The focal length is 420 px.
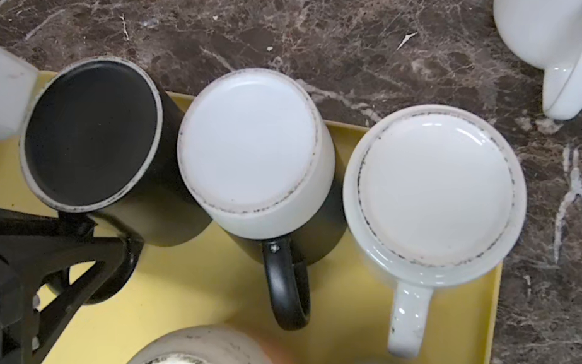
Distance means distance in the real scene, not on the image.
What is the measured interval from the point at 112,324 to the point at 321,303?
142 millimetres

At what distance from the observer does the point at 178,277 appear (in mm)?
287

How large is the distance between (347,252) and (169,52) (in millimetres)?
206

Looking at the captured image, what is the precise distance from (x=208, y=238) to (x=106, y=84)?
0.379 ft

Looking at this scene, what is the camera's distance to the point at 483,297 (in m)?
0.246

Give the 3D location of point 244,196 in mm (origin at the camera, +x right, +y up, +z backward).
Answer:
(-20, -6, -186)

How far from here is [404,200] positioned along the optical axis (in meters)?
0.193

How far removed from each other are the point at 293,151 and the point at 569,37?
18.1 centimetres

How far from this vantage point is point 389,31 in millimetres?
314

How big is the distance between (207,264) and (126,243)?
6.2 cm

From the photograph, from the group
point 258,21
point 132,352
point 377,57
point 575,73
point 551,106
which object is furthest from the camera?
point 258,21

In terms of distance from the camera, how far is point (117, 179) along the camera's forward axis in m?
0.206

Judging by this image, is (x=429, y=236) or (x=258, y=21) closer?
(x=429, y=236)

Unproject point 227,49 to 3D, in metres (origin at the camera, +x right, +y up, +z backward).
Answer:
(-0.049, 0.096, -0.334)

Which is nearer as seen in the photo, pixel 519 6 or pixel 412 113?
pixel 412 113

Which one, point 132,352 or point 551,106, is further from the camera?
point 132,352

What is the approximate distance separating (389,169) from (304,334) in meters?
0.121

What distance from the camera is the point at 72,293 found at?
8.40 inches

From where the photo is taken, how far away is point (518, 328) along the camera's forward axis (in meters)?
0.245

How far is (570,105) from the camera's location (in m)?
0.237

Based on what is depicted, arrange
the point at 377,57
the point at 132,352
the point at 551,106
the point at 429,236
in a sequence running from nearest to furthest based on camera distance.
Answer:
the point at 429,236 → the point at 551,106 → the point at 132,352 → the point at 377,57

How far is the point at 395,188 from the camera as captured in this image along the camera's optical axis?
195 millimetres

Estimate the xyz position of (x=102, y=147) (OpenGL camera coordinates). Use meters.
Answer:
(-0.094, 0.016, -0.214)
